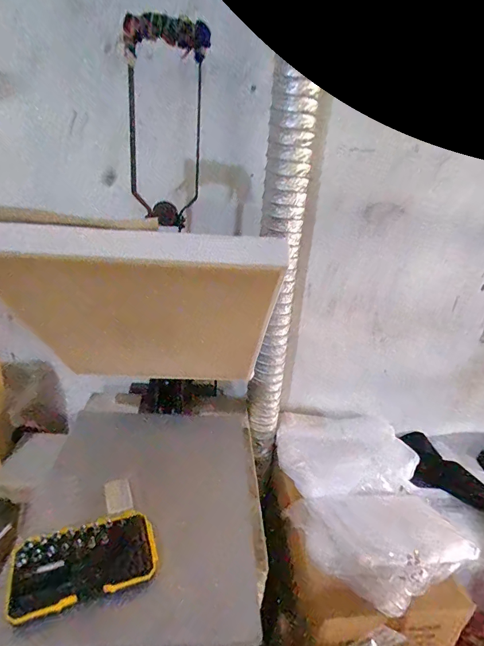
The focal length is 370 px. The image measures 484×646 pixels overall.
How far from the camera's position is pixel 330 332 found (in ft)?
3.949

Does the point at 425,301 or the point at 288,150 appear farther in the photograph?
the point at 425,301

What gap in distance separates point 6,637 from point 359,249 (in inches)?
42.85

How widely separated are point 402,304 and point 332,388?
14.14 inches

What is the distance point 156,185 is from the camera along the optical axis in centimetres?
90.0

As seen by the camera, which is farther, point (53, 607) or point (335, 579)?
point (335, 579)

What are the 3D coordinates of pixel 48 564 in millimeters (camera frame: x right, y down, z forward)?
(-287, 358, 553)

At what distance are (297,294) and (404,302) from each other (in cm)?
32.6

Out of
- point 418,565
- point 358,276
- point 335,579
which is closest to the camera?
point 418,565

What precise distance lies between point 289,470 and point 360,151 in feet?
3.021

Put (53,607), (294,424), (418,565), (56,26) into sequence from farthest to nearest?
(294,424) → (418,565) → (56,26) → (53,607)

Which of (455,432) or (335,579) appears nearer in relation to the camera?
(335,579)

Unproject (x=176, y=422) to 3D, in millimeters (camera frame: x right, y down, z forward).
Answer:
(-179, 274, 1026)

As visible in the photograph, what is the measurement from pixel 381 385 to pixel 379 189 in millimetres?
647

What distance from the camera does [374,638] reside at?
86.9cm

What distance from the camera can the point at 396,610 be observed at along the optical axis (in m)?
0.795

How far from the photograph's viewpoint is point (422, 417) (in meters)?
1.383

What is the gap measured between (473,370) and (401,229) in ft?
2.141

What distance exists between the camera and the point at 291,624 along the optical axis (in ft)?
3.015

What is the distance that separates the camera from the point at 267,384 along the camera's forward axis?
1102 millimetres

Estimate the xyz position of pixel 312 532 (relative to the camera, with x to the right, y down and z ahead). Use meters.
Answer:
(0.191, 0.565, 1.005)

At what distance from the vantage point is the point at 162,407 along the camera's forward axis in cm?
102.2

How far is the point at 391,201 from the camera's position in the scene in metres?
1.007
